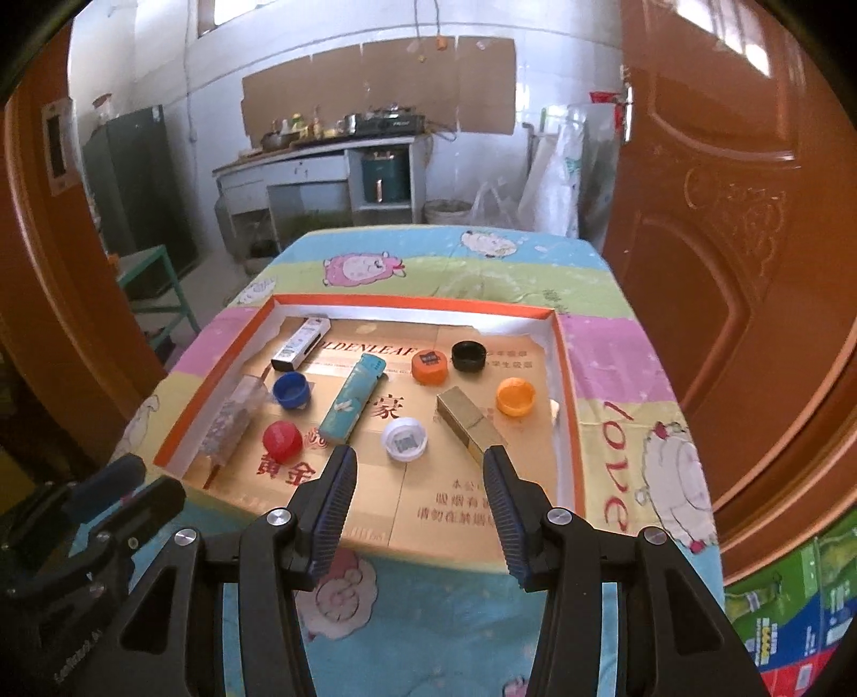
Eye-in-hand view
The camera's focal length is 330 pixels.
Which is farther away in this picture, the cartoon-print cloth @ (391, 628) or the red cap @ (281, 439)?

the red cap

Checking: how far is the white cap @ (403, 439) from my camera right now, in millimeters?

223 mm

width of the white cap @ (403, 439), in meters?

0.030 m

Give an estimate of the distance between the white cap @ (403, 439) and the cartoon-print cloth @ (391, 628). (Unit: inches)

5.0 in

